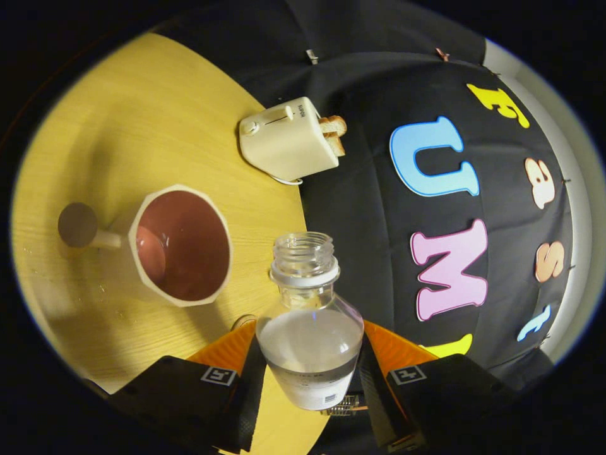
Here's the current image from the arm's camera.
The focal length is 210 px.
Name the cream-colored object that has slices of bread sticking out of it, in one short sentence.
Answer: It is a toaster.
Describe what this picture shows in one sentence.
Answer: A gripper with orange and black fingers holds an open clear bottle of liquid near a wooden table with a toaster and a pink-lined container, beside a black cloth decorated with colorful letters.
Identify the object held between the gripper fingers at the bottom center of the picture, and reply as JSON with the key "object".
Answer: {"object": "clear bottle"}
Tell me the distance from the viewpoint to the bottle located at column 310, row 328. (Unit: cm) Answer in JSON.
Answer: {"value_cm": 9.2}
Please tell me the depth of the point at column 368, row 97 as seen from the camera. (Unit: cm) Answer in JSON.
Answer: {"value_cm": 64.7}
